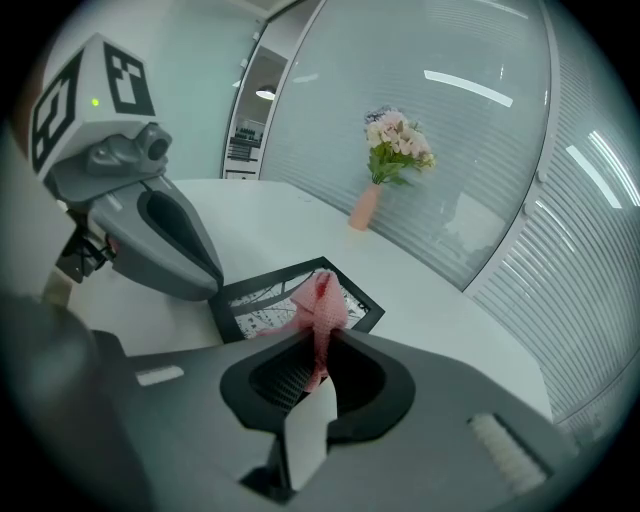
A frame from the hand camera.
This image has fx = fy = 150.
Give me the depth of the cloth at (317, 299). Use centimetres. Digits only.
11.1

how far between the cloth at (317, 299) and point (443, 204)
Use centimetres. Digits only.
42.1

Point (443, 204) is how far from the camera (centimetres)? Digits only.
32.4

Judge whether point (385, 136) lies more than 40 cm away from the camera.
No

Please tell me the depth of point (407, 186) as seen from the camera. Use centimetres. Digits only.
37.3

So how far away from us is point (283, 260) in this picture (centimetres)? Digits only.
20.7

